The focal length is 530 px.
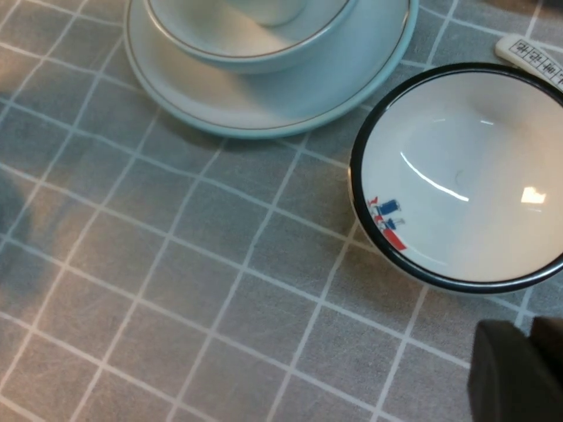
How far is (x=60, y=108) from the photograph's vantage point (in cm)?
36.3

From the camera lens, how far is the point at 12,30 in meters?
0.394

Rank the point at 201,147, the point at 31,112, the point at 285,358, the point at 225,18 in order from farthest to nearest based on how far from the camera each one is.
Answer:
1. the point at 31,112
2. the point at 201,147
3. the point at 225,18
4. the point at 285,358

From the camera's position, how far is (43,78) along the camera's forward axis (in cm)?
37.4

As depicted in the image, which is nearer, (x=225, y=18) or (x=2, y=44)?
(x=225, y=18)

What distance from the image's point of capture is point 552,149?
250 mm

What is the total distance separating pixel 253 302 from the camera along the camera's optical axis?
0.296 m

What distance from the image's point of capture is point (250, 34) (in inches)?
11.82

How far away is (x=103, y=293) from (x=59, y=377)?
0.050 m

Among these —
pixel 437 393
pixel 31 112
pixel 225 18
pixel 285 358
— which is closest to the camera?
pixel 437 393

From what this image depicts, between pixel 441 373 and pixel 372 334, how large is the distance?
0.040 meters

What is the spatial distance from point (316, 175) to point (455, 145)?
8.1 cm

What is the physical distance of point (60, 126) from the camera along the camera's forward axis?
1.178ft

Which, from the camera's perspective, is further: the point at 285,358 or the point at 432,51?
the point at 432,51

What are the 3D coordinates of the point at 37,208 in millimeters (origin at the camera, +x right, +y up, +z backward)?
(-149, 1, -342)

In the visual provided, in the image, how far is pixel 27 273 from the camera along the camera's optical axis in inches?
12.96

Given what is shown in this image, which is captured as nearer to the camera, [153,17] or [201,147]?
[153,17]

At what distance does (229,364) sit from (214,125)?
0.450 feet

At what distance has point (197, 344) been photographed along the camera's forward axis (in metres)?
0.295

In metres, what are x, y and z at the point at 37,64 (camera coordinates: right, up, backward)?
(-0.165, 0.100, -0.379)

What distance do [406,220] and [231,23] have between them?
14.8 cm

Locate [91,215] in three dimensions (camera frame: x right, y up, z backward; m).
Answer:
(-0.114, -0.003, -0.333)

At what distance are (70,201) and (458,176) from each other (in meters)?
0.231
